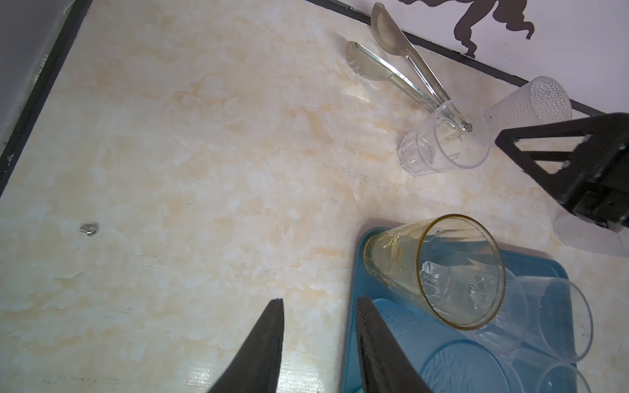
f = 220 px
Input: What depth would a depth sensor at the camera report for the tray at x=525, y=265 (millimetres)? Return JSON.
Output: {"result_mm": 355}
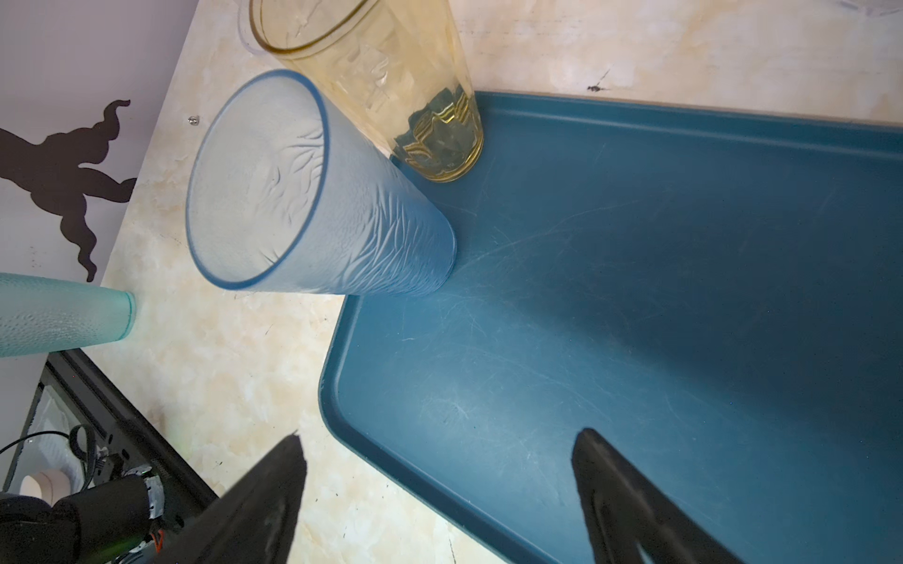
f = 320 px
Input: What depth would a depth sensor at the camera report for the tray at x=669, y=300 (millimetres)? Return JSON.
Output: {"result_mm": 186}
